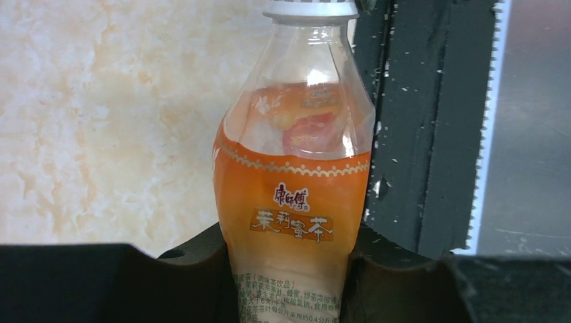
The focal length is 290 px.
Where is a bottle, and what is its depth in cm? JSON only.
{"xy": [292, 148], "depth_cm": 8.0}
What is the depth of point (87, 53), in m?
0.292
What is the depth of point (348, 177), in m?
0.080
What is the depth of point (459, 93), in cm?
31.3
